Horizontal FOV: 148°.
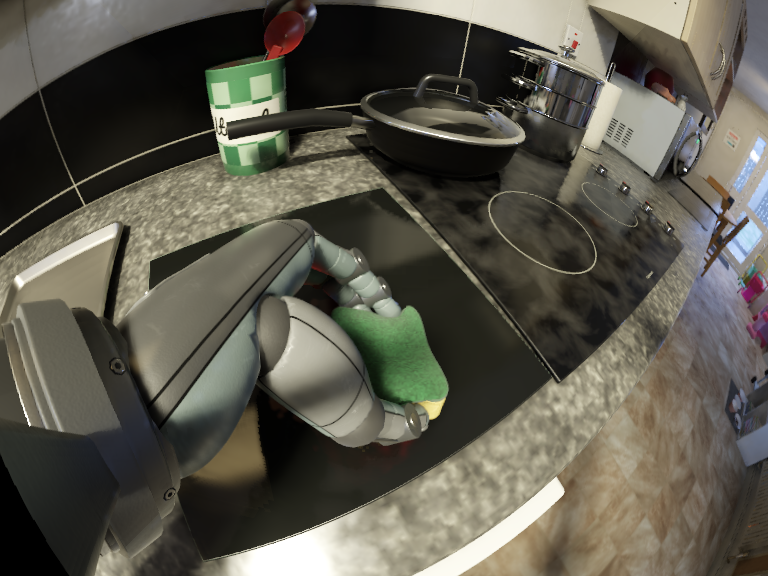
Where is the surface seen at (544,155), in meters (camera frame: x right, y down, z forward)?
(0.339, -0.279, 0.520)

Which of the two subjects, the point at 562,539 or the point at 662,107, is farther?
the point at 562,539

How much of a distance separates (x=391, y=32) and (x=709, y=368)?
2.828 meters

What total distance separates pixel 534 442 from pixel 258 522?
8.14 inches

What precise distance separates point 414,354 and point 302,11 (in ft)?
1.513

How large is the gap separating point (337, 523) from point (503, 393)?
0.154m

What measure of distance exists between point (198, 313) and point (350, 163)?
1.353 feet

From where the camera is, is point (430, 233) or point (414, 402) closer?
point (414, 402)

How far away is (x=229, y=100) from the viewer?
0.295m

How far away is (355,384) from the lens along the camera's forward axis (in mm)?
99

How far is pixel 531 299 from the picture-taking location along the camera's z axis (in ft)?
0.900

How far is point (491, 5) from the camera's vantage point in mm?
393

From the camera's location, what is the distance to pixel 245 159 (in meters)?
0.368

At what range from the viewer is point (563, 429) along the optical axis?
7.70 inches

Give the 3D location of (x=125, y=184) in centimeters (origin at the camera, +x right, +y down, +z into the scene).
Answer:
(-46.4, -18.6, 36.6)

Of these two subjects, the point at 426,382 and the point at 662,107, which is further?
the point at 662,107

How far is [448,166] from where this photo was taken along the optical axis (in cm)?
37.1

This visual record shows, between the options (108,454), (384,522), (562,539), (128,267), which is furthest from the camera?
(562,539)

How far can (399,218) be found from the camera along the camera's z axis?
333 millimetres

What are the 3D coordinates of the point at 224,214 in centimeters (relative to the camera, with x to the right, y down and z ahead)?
(-20.0, -9.2, 32.8)

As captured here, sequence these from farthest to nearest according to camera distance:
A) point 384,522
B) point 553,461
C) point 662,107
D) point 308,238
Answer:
point 662,107
point 553,461
point 384,522
point 308,238

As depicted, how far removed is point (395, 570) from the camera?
12.8 cm

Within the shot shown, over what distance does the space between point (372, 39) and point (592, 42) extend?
0.745m
